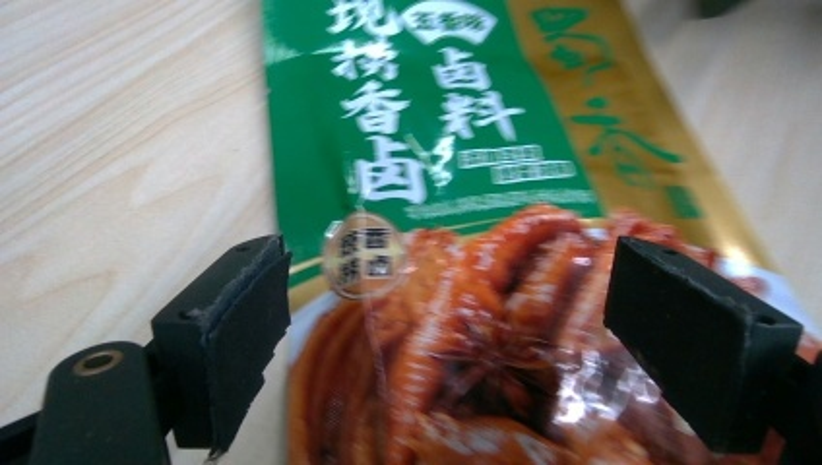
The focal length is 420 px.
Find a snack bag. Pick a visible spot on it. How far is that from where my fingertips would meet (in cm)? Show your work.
Where the fingertips would meet: pixel (449, 256), depth ≈ 11.2 cm
Snack bag: pixel (487, 150), depth ≈ 13.9 cm
Forward = object depth - fingertip depth = 13.9 - 11.2 = 2.7 cm
Right of the fingertips ≈ 1.5 cm
Down from the fingertips ≈ -3.4 cm
Distance = sqrt(forward^2 + right^2 + down^2) = sqrt(2.7^2 + 1.5^2 + (-3.4)^2) = 4.6 cm
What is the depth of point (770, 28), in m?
0.211
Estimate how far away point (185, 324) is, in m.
0.061
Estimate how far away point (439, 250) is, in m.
0.119
